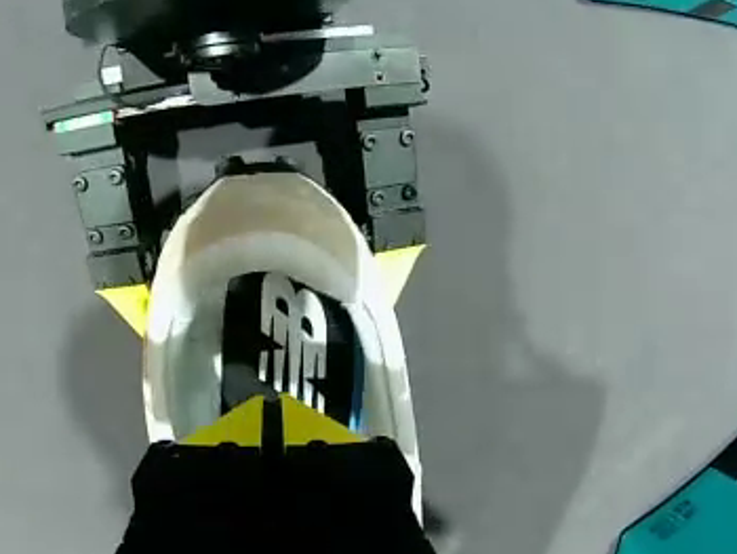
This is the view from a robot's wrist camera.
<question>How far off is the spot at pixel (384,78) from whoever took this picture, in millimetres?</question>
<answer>132 millimetres</answer>
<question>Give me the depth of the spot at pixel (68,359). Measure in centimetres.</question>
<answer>18 centimetres</answer>
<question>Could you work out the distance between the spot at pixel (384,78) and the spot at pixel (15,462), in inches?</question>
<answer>11 inches</answer>
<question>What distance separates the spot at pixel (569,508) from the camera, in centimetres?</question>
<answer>26 centimetres</answer>
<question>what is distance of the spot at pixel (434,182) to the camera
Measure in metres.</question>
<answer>0.22 metres</answer>
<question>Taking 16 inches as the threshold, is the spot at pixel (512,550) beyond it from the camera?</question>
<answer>no</answer>
